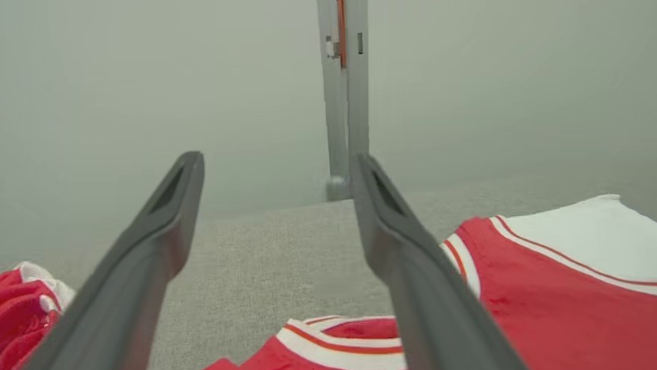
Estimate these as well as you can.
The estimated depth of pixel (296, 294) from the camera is 29.2 centimetres.
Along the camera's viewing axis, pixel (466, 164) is 77.5 centimetres out.
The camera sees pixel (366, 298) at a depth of 28.7 centimetres.
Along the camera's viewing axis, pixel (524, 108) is 74.3 centimetres out.
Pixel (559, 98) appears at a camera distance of 74.7 centimetres.
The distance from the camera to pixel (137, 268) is 6.8 centimetres.
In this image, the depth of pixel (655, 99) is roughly 79.2 centimetres.
